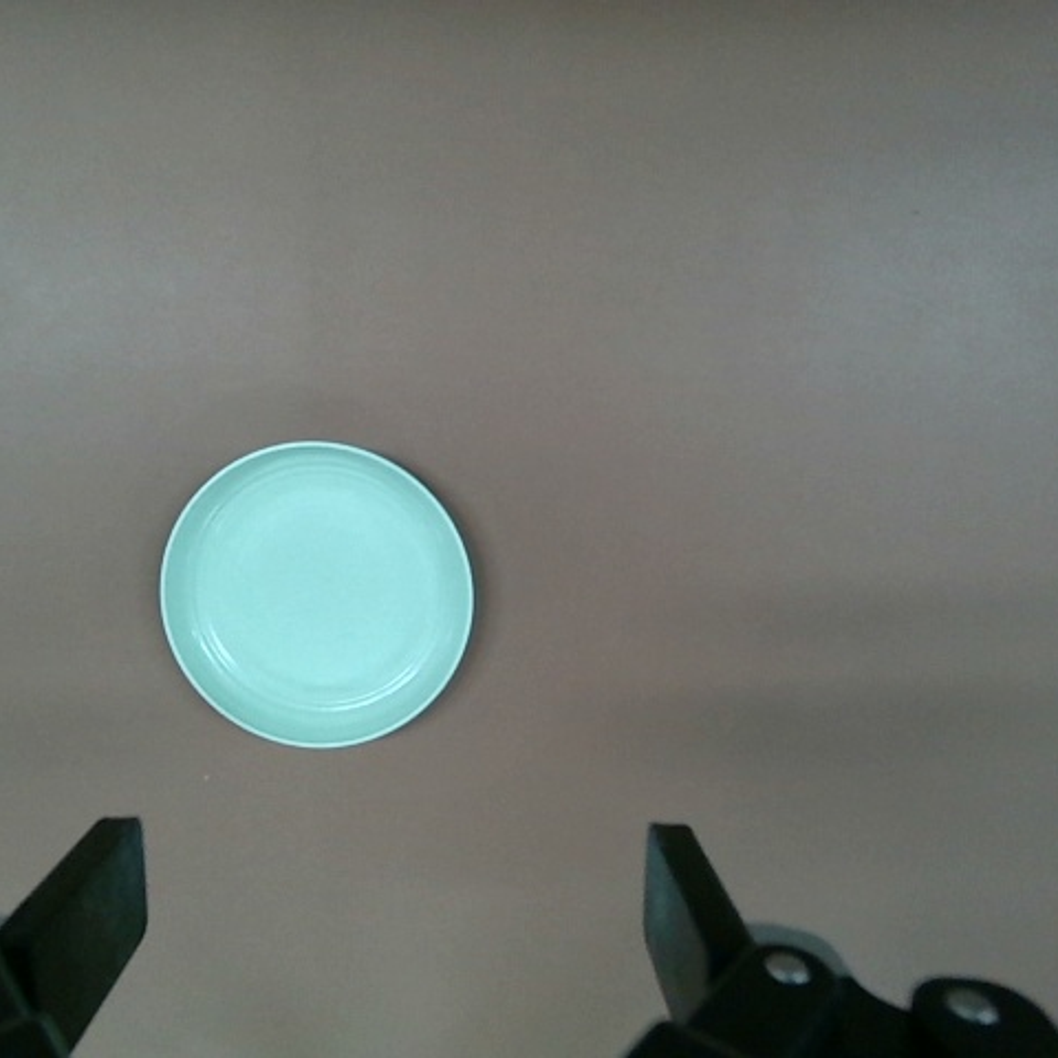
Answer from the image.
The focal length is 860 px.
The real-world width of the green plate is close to 20 centimetres.
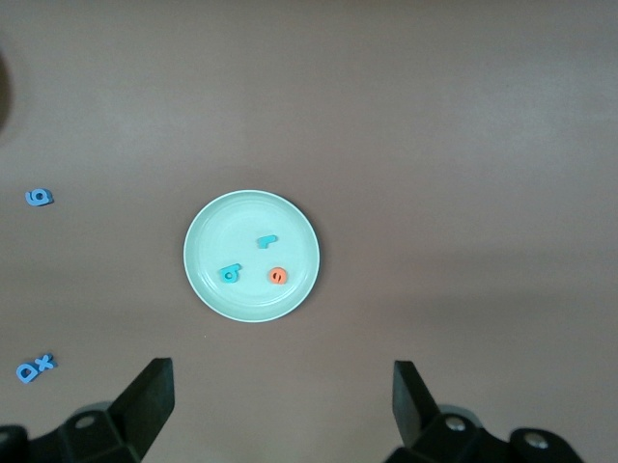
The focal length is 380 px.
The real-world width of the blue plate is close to 20 centimetres.
